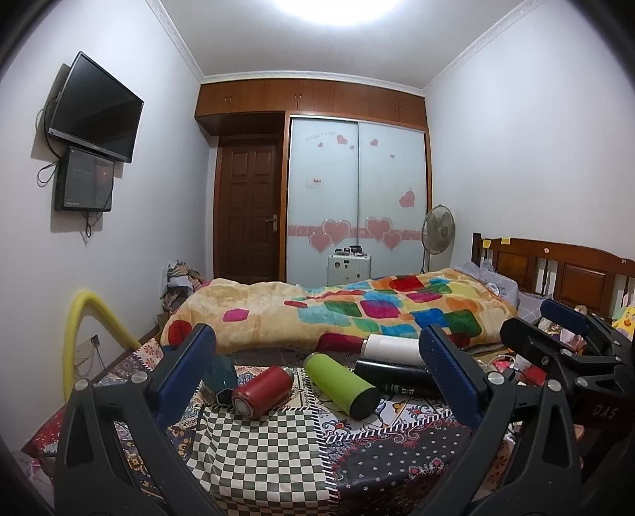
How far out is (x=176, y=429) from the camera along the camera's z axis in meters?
0.251

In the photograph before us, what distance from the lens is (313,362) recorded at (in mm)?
450

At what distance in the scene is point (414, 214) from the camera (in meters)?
2.398

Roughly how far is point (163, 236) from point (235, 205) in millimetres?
1204

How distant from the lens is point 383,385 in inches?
15.51

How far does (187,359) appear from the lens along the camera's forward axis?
0.279 feet

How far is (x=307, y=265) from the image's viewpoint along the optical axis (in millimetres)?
2385

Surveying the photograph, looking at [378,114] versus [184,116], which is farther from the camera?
[378,114]

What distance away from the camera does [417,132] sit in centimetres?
229.8

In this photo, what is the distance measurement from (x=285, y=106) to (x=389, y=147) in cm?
115.5

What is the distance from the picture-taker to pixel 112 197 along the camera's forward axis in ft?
3.409

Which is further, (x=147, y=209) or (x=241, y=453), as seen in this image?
(x=147, y=209)

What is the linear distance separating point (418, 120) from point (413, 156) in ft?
1.527

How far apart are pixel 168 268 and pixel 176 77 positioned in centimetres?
172.4

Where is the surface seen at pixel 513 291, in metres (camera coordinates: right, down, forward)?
(1.064, 0.198, 1.003)

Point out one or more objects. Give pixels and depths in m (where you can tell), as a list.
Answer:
- colourful blanket (357, 310): 0.958 m
- patterned tablecloth (258, 449): 0.260 m
- yellow padded bar (85, 299)

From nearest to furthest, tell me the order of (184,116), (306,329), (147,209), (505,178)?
(306,329) < (505,178) < (147,209) < (184,116)

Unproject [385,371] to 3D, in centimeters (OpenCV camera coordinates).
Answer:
(12.5, 21.3, 40.1)
